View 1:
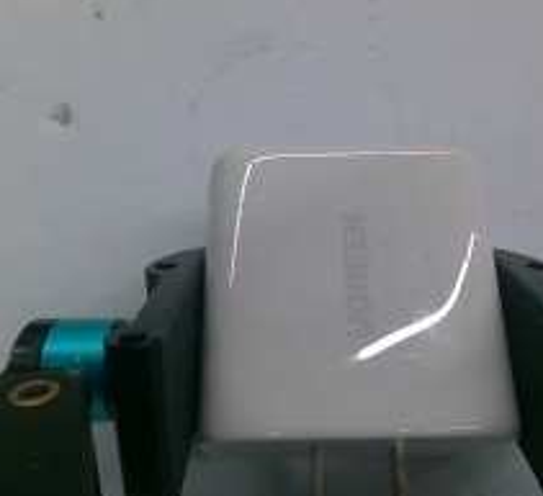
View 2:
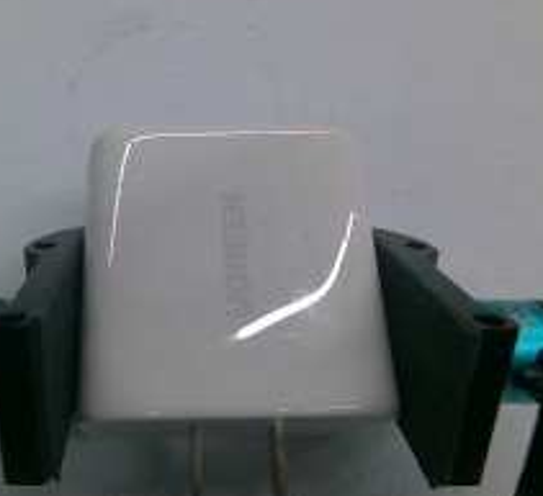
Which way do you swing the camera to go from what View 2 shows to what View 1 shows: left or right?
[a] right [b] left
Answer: b
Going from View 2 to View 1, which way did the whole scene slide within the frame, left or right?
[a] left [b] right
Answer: b
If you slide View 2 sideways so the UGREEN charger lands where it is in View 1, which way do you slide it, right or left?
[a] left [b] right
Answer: b
